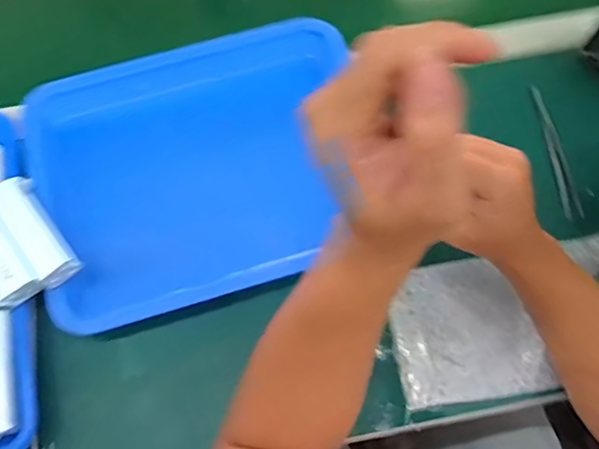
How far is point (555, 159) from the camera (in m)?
0.541
